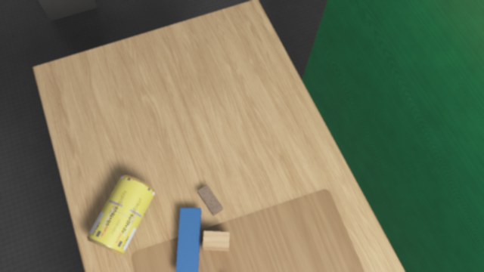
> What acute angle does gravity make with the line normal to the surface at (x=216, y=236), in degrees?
0
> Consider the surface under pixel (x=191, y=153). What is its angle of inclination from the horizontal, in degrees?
0
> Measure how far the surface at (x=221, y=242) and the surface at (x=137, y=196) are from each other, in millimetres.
162
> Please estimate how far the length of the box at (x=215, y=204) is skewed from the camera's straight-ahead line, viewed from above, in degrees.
39
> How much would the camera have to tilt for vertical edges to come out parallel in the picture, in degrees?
66
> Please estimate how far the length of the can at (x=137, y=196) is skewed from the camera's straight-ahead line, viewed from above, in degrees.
18
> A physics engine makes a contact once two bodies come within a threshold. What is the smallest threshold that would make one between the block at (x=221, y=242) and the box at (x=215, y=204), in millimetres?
34
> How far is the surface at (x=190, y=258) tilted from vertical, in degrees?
90
